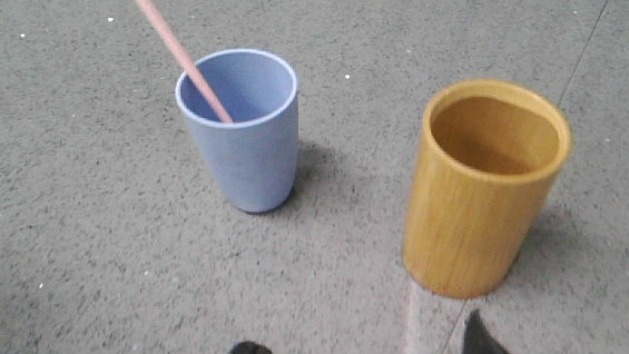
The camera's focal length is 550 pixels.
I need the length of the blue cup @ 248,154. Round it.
11 centimetres

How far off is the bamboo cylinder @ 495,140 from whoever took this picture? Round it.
35 centimetres

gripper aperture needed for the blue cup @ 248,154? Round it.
7 centimetres

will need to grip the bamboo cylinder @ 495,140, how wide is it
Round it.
8 centimetres

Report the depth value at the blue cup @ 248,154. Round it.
36 centimetres

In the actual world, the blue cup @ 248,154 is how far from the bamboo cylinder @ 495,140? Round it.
16 centimetres

